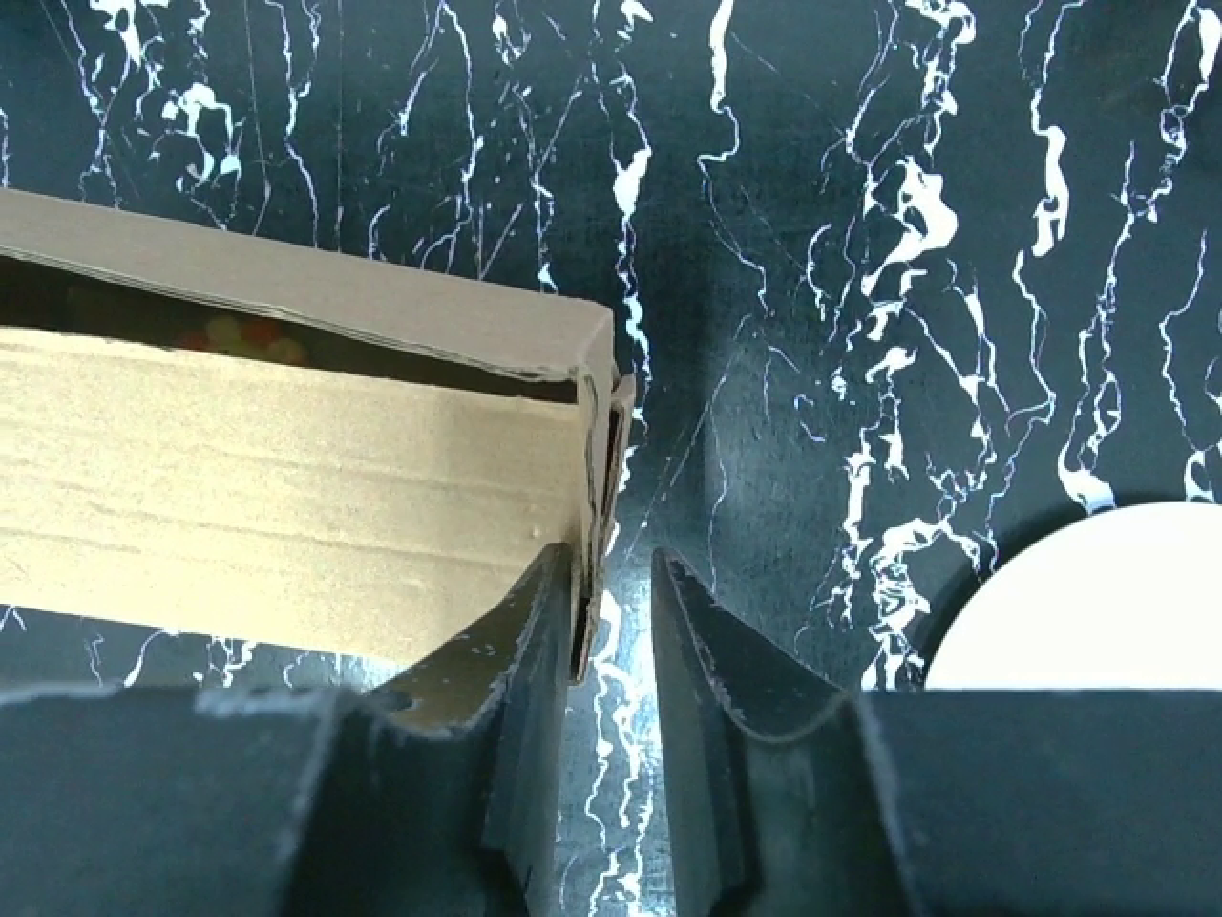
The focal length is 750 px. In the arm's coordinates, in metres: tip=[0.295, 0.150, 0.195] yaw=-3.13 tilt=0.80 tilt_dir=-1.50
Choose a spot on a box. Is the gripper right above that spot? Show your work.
Box: at (270, 440)
Going straight down, the gripper lands at: (641, 479)
Offset right in the image ~ -0.069 m
Offset up in the image ~ 0.026 m
Image right, in the arm's axes = (cos(yaw), sin(yaw)) = (cos(-3.13), sin(-3.13)) = (-1.000, -0.012)
Image up, in the arm's axes = (-sin(yaw), cos(yaw)) = (0.012, -1.000)
Move = offset right * image right + offset up * image up = -0.069 * (-1.000, -0.012) + 0.026 * (0.012, -1.000) = (0.069, -0.025) m
Target = tip + move = (0.295, 0.150) + (0.069, -0.025) = (0.364, 0.125) m
Length of the move = sqrt(0.069**2 + (-0.025)**2) = 0.073 m
Lined up (within 0.02 m)? 0.073 >= 0.02, so no
